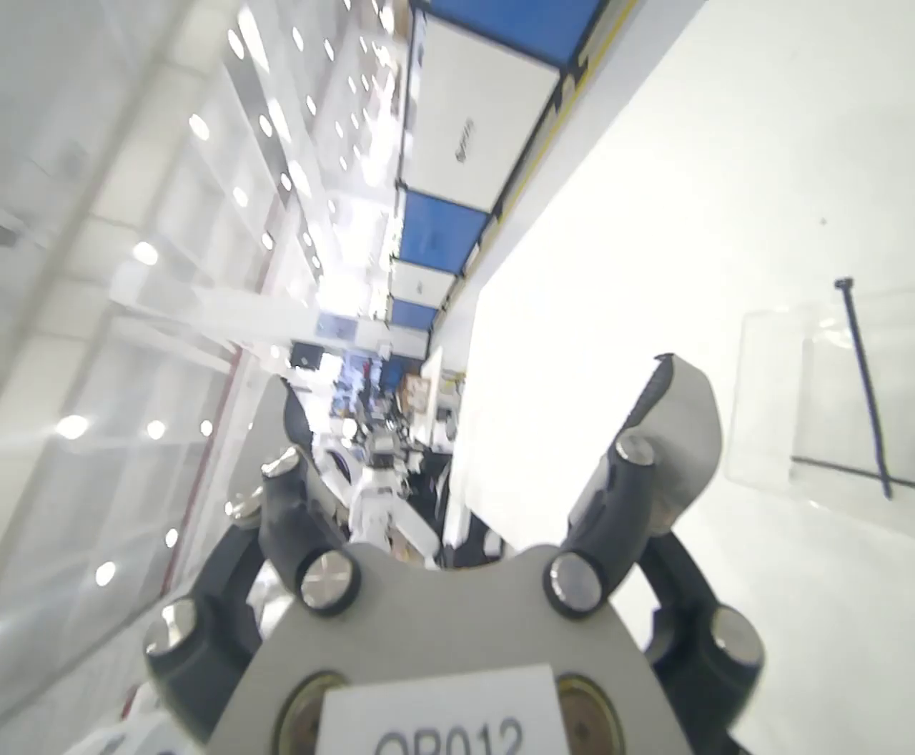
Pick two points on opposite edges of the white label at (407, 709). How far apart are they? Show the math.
True size ≈ 3.3 cm
Edges: (322, 709), (559, 709)
Size in pixels = 559 - 322 = 237 px
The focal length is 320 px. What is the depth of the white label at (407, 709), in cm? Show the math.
Distance = focal length * true size / size in pixels = 320 * 3.3 / 237 = 4.5 cm
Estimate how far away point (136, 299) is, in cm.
319.3
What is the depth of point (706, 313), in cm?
24.5
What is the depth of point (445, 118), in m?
2.184
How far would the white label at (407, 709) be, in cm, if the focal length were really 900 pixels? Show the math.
Distance = focal length * true size / size in pixels = 900 * 3.3 / 237 = 12.5 cm
